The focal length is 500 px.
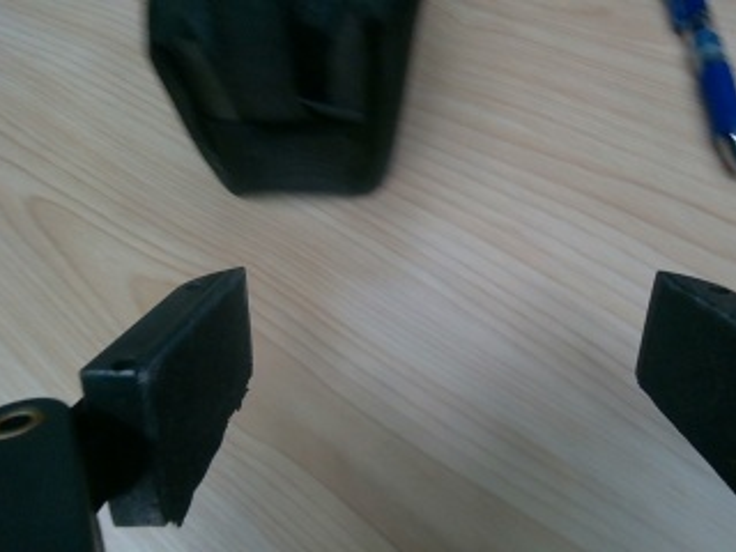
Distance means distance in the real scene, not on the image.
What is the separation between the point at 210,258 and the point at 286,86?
6.0 cm

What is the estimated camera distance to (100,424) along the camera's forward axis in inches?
2.51

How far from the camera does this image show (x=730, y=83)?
6.96 inches

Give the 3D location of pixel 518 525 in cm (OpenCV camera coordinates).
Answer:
(3.4, 5.7, 11.1)

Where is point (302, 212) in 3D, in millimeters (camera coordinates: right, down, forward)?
(-22, -21, 168)

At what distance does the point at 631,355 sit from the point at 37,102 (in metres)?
0.241

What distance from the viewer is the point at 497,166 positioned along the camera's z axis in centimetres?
17.4

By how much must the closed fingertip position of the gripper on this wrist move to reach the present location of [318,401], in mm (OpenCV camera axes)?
(-28, 24, 19)

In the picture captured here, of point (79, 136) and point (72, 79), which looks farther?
point (72, 79)

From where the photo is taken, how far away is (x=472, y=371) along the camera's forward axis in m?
0.132

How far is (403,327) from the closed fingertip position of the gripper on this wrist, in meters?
0.030

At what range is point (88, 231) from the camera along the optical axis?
170 millimetres

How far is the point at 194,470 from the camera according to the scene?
0.074 metres

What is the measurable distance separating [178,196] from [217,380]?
112 millimetres

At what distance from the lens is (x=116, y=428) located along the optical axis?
6.4 centimetres

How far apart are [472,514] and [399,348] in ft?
0.149

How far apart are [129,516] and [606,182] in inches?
6.42

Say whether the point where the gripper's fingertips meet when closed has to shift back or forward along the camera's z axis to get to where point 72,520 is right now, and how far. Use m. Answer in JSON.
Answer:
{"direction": "back", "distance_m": 0.064}

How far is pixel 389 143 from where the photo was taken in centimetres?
15.6

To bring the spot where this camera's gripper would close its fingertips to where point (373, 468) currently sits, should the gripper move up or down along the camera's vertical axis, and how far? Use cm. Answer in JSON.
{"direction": "down", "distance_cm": 3.8}

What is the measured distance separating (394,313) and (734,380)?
0.087 m

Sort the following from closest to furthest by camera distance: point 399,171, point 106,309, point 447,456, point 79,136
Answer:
point 447,456
point 106,309
point 399,171
point 79,136

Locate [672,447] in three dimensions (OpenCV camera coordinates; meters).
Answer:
(0.074, 0.042, 0.117)

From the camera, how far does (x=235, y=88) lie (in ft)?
0.431

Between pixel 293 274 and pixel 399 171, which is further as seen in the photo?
pixel 399 171

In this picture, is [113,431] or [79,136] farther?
[79,136]

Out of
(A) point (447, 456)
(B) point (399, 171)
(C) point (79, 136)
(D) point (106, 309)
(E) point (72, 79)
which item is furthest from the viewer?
(E) point (72, 79)
